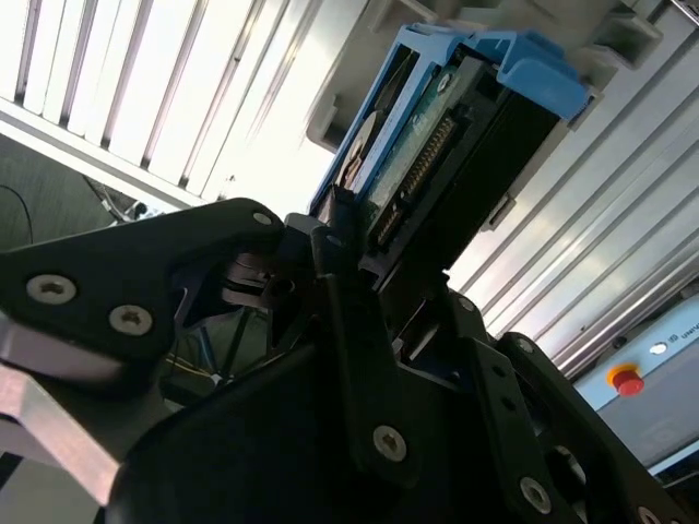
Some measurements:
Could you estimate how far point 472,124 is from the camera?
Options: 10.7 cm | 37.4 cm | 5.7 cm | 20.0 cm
10.7 cm
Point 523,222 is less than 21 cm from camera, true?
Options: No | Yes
No
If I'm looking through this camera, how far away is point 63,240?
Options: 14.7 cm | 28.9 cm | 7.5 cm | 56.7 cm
7.5 cm
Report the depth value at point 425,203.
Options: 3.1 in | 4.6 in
4.6 in
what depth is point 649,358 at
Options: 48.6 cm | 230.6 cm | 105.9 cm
48.6 cm
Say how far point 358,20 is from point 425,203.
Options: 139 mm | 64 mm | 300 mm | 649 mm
300 mm
